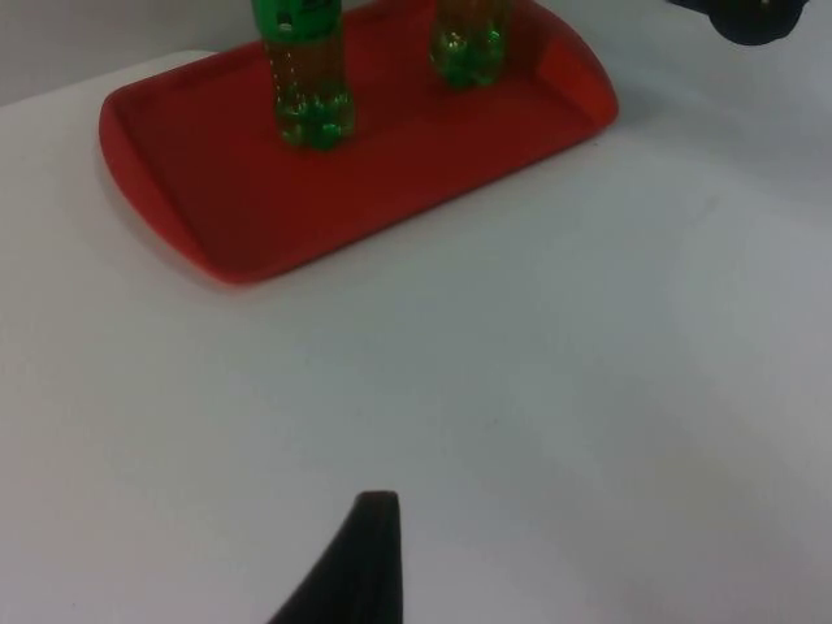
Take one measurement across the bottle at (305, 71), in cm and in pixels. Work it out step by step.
True size ≈ 5.0 cm
Opposite edges: (274, 76), (343, 67)
Size in the image = √((343 - 274)² + (76 - 67)²) = 70 px
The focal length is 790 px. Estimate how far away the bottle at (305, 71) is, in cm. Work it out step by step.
Distance from the camera = focal length × true size / size in the image = 790 × 5.0 / 70 = 56.4 cm
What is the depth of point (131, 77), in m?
0.691
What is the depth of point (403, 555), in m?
0.407
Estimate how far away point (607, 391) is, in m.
0.470
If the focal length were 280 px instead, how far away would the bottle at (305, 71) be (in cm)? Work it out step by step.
Distance from the camera = focal length × true size / size in the image = 280 × 5.0 / 70 = 20.0 cm
